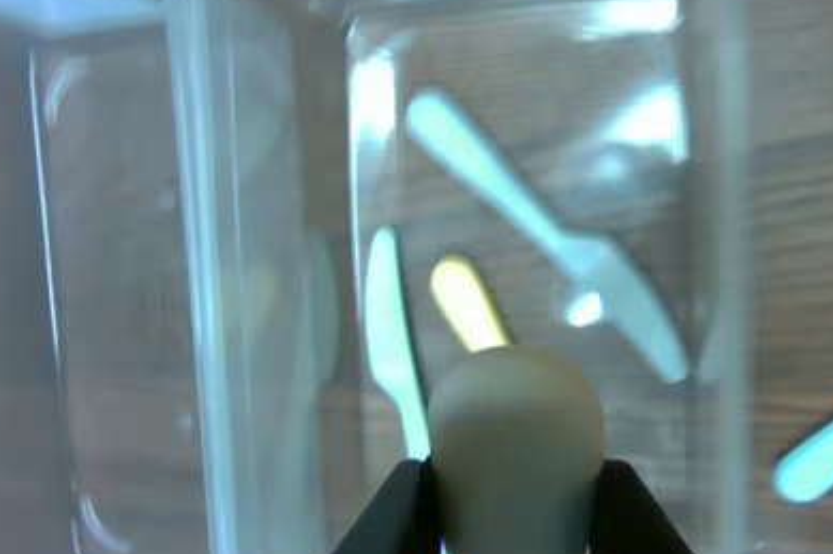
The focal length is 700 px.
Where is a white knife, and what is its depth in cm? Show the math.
Location: (587, 257)
Edges: (414, 97), (687, 356)
Size in pixels = √((687 - 414)² + (356 - 97)²) = 376 px
Actual size ≈ 17.2 cm
Distance from the camera = focal length × actual size / size in pixels = 700 × 17.2 / 376 = 32.0 cm
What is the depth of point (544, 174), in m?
0.320
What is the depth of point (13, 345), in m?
0.399
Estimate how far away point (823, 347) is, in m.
0.298
